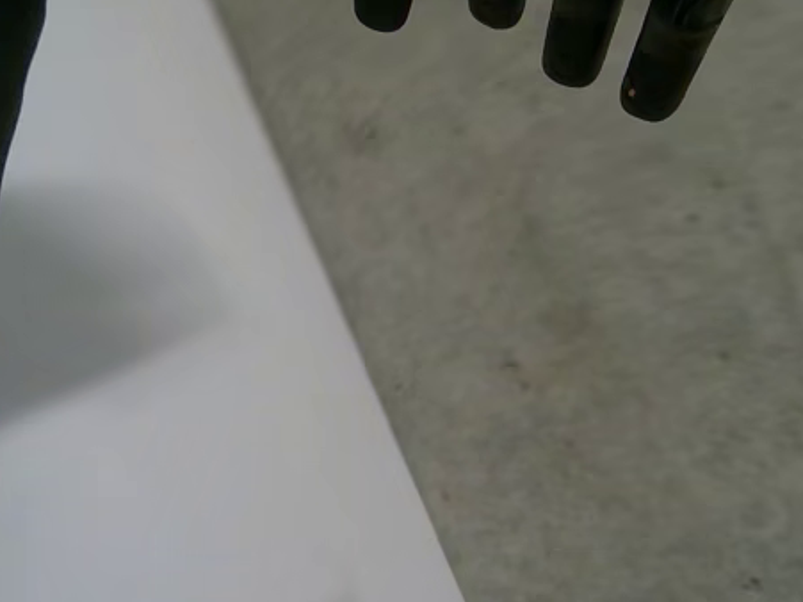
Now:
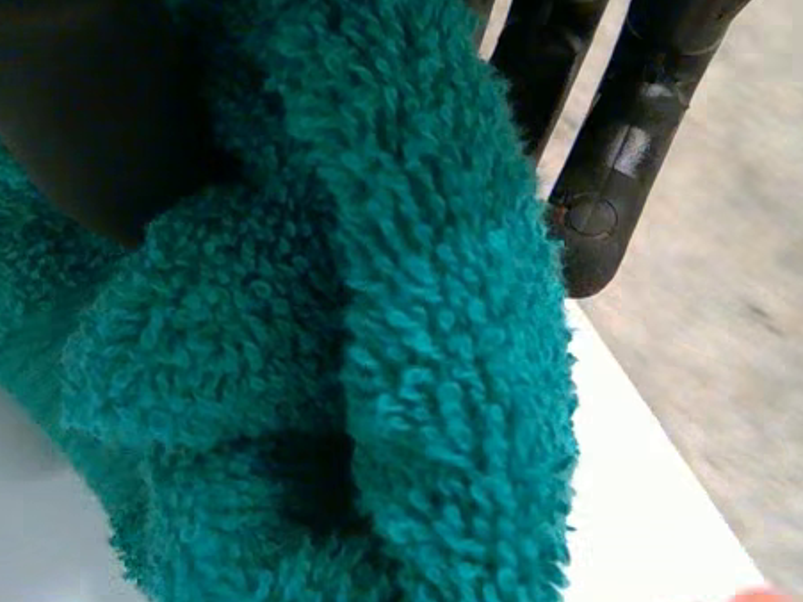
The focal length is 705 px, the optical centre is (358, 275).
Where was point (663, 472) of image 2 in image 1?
[387, 511]
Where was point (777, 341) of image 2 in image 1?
[522, 393]
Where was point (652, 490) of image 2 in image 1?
[366, 537]
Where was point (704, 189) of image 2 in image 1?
[487, 234]
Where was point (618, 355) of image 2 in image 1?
[378, 379]
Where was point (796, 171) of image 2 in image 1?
[572, 237]
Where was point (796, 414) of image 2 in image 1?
[525, 463]
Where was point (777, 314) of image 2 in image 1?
[527, 368]
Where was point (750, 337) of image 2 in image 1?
[500, 385]
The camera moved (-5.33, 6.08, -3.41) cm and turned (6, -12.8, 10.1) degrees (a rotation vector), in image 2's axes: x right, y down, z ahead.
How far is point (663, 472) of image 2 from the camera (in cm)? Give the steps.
Same point in image 1: (387, 511)
Lens distortion: small
With the camera's turn undone = (387, 511) rotated by (-6, 12.8, -10.1) degrees = (605, 584)
Parallax in y = 584 - 472 = 112 px
Pixels from centre = 584 - 275 = 309 px
Depth = (focal length · move down - pixels from centre · move ahead) / parallax = (705 · 6.08 - 309 · (-3.41)) / 112 = (4286.4 - (-1053.69)) / 112 = 5340.09 / 112 = 47.7 cm
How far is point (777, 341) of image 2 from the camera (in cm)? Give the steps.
Same point in image 1: (522, 393)
Lens distortion: small
With the camera's turn undone = (522, 393) rotated by (-6, 12.8, -10.1) degrees = (734, 435)
Parallax in y = 435 - 341 = 94 px
Pixels from centre = 435 - 275 = 160 px
Depth = (focal length · move down - pixels from centre · move ahead) / parallax = (705 · 6.08 - 160 · (-3.41)) / 94 = (4286.4 - (-545.6)) / 94 = 4832 / 94 = 51.4 cm
